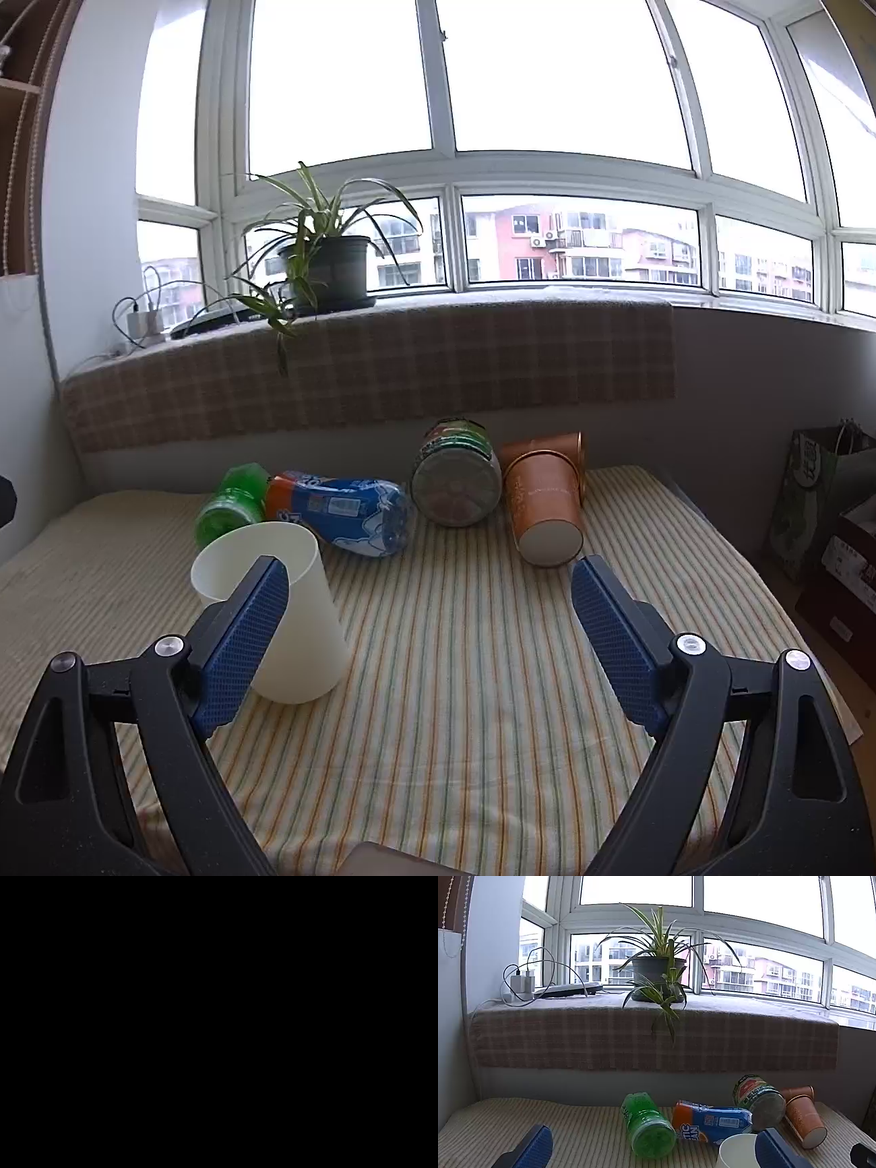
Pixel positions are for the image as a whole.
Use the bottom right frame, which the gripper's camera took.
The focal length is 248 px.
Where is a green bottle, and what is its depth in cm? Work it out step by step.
Pixel: (648, 1125)
Edge pixels: (627, 1131), (668, 1120)
Size in the image = sqrt((668 - 627)^2 + (1131 - 1120)^2) = 42 px
Physical size: about 5.9 cm
Depth = focal length * physical size / size in the image = 248 * 5.9 / 42 = 34.8 cm
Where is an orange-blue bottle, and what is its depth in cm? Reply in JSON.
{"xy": [711, 1123], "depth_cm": 35.0}
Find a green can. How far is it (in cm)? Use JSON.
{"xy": [761, 1095], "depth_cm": 38.3}
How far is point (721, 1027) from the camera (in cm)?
49.4
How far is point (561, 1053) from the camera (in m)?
0.492
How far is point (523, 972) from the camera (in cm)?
63.5
